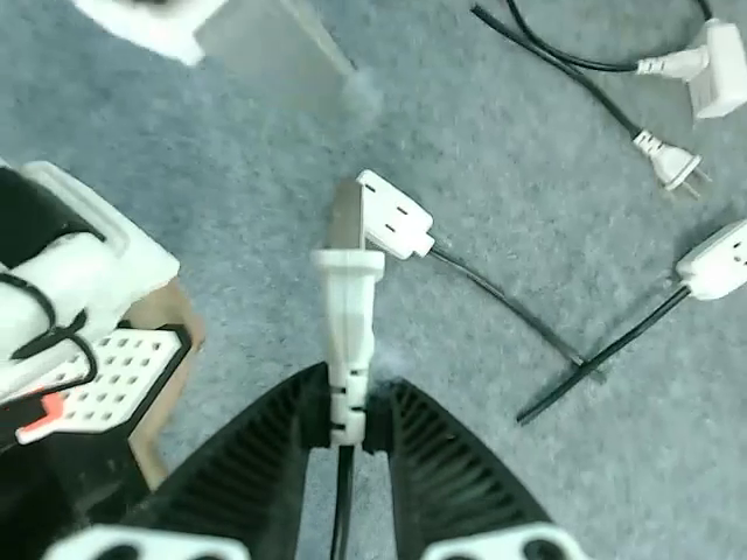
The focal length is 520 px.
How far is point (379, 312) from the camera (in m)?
0.302
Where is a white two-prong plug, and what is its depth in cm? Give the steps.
Position in the image: (672, 162)
Endpoints: (662, 181), (678, 147)
Apparent span = √((678 − 662)² + (181 − 147)²) = 38 px
Real span ≈ 2.2 cm
Distance = focal length × real span ÷ apparent span = 520 × 2.2 ÷ 38 = 30.1 cm
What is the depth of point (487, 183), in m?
0.314
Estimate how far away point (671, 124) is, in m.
0.332
